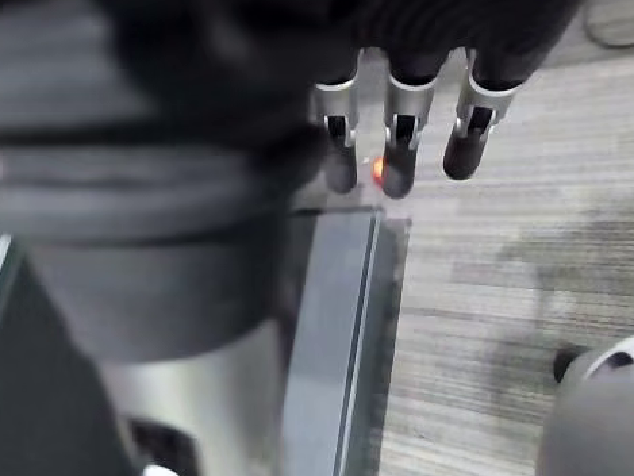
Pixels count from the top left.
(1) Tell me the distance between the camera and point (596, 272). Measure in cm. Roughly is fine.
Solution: 50 cm or so.
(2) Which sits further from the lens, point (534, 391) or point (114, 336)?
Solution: Point (534, 391) is farther.
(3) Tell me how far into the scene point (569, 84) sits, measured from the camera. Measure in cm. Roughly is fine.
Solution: 57 cm.
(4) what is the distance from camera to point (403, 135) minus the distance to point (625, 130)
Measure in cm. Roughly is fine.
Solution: Just about -36 cm.
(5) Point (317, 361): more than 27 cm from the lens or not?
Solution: yes
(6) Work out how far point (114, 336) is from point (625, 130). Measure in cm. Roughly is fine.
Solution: approx 65 cm
